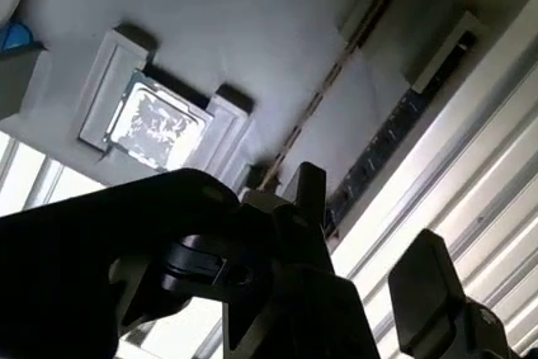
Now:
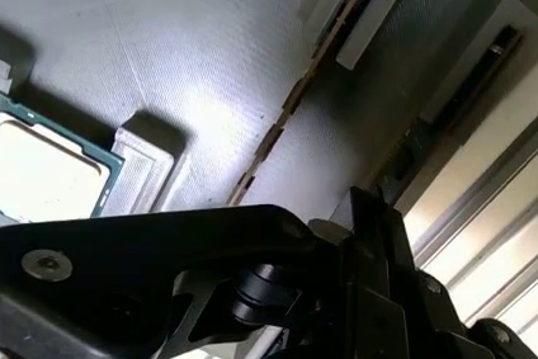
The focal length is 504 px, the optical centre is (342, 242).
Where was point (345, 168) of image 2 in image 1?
[364, 122]
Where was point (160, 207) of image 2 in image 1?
[233, 151]
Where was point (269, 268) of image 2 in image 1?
moved
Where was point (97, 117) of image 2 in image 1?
[197, 87]
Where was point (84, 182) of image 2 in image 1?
[187, 131]
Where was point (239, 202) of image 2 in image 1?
[287, 149]
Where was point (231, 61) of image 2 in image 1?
[288, 51]
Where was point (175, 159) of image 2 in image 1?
[248, 116]
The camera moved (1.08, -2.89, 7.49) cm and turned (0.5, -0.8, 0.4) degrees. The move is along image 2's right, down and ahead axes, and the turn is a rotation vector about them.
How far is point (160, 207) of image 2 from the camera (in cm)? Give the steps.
Same point in image 1: (233, 151)
Lens distortion: small
Corrected for the turn = (233, 151) rotated by (-0.5, 0.8, -0.4) degrees = (240, 157)
Shift in x = 240 − 160 = 80 px
Pixels from centre = 240 − 342 = -102 px
Depth = (focal length × move right − pixels from centre × move ahead) / shift = (504 × 1.08 − (-102) × 7.49) / 80 = (544.32 − (-763.98)) / 80 = 1308.3 / 80 = 16.4 cm
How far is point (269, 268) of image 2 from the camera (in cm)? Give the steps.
Same point in image 1: it moved, so can't triangulate
Estimated depth ≈ 10.3 cm
